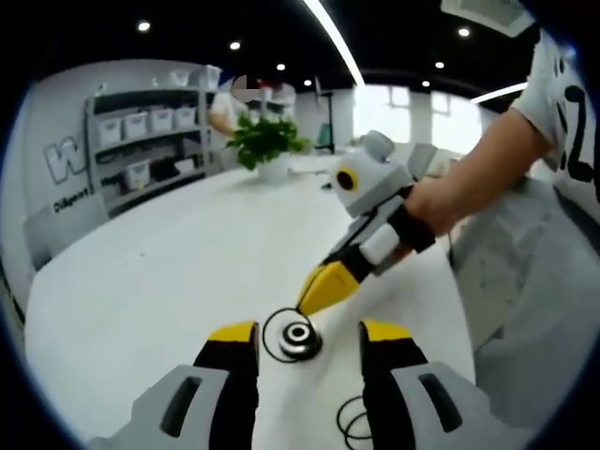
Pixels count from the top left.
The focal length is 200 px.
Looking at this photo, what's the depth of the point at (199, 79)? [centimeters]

approximately 177.4 cm

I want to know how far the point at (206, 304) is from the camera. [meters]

approximately 0.226 m

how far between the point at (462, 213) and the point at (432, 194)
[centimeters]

approximately 5.3 cm

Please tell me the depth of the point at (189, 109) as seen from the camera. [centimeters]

approximately 174.5 cm

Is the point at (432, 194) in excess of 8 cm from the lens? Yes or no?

yes

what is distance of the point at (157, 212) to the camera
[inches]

approximately 24.0 in

